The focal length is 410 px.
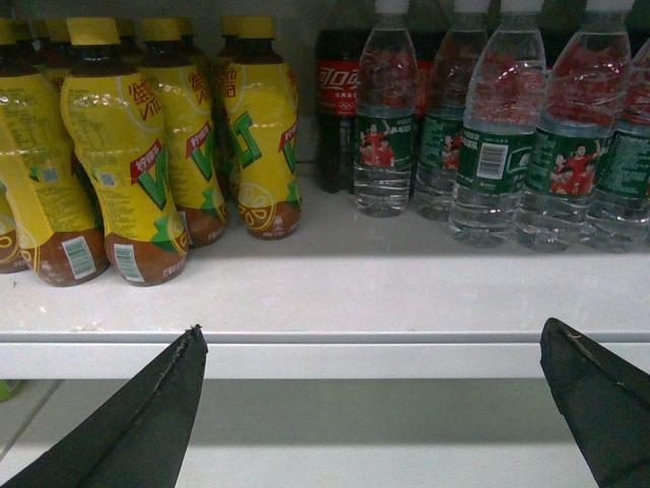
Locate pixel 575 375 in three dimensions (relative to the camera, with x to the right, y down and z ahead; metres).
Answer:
(0.052, 0.026, 0.087)

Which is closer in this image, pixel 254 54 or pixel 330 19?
pixel 254 54

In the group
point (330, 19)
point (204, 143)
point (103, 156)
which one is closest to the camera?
point (103, 156)

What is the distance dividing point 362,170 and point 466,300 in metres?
0.191

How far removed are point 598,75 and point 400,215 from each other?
0.750ft

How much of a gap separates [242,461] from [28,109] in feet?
1.374

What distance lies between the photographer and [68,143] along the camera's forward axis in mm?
311

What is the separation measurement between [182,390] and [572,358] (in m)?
0.083

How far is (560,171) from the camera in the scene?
14.32 inches

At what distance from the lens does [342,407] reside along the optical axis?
1.803 feet

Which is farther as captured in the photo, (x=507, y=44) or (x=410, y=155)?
(x=410, y=155)

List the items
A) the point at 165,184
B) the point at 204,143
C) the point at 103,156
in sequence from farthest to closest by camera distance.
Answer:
1. the point at 204,143
2. the point at 165,184
3. the point at 103,156

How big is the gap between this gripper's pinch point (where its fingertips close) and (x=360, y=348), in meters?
0.209

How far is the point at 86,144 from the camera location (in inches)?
11.22

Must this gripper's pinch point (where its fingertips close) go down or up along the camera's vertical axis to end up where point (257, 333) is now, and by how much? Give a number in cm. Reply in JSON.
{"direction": "down", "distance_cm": 3.7}

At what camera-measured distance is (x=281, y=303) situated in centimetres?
34.0

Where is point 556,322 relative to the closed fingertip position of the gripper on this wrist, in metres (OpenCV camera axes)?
(0.042, -0.007, -0.007)

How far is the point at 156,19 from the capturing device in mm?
332

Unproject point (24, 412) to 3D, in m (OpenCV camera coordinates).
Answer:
(-0.406, 0.207, 0.532)

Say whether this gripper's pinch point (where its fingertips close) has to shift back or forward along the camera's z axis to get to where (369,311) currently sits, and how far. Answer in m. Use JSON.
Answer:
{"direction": "forward", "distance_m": 0.232}

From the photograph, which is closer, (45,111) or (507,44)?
(45,111)

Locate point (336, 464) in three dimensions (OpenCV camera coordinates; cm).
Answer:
(0.3, 25.0, 48.5)

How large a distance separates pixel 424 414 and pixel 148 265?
39.6 cm

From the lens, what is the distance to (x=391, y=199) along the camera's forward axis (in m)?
0.466

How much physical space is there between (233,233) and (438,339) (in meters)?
0.246

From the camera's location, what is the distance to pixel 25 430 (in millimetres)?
527

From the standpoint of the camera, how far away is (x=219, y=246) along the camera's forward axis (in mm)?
416
